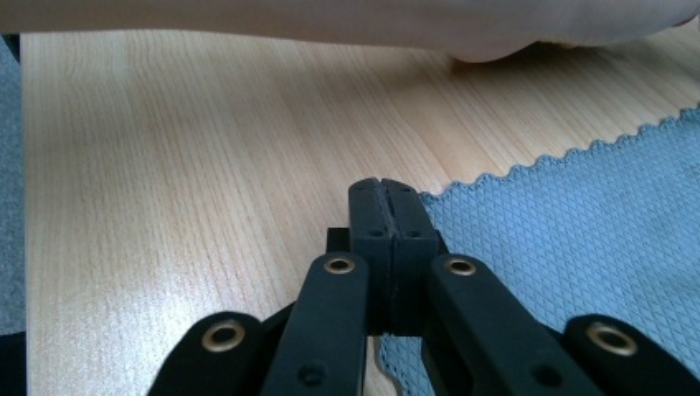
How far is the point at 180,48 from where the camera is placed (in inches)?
5.93

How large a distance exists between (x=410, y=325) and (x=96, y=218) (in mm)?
98

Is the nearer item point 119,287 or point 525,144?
point 119,287

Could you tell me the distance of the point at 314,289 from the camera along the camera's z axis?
64 millimetres

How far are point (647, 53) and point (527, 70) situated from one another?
0.246ft

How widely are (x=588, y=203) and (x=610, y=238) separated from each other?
0.047 ft

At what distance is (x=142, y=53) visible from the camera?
0.15 m

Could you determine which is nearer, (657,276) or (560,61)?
(657,276)

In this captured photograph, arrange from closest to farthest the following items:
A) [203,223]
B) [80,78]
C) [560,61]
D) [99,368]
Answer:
[99,368]
[203,223]
[80,78]
[560,61]

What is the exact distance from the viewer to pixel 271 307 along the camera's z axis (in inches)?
3.98

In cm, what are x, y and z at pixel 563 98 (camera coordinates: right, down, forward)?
(9.6, -4.5, 16.0)

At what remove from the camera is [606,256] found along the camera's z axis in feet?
0.38

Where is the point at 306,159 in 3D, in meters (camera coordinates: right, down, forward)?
(-0.015, -0.014, 0.128)

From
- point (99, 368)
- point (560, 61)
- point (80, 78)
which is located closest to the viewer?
point (99, 368)

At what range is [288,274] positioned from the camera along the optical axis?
10.6 centimetres

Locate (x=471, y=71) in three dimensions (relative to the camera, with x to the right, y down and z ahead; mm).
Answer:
(55, -57, 163)

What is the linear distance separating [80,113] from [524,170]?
0.543 ft

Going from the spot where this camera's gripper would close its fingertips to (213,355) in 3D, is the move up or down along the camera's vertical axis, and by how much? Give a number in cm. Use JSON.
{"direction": "down", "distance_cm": 1.7}

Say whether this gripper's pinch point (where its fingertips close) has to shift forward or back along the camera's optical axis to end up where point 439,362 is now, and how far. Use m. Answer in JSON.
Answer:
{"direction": "back", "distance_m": 0.044}

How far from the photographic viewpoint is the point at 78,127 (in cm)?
12.5

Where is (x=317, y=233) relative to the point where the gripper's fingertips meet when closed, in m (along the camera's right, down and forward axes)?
(-0.019, 0.005, 0.002)

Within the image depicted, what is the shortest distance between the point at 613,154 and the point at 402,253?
0.405 ft

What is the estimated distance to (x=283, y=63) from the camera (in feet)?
0.50

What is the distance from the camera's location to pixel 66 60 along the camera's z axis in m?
0.14

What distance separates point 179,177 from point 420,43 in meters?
0.10

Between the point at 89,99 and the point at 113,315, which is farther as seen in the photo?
the point at 89,99

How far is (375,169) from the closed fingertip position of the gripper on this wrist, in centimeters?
2.4
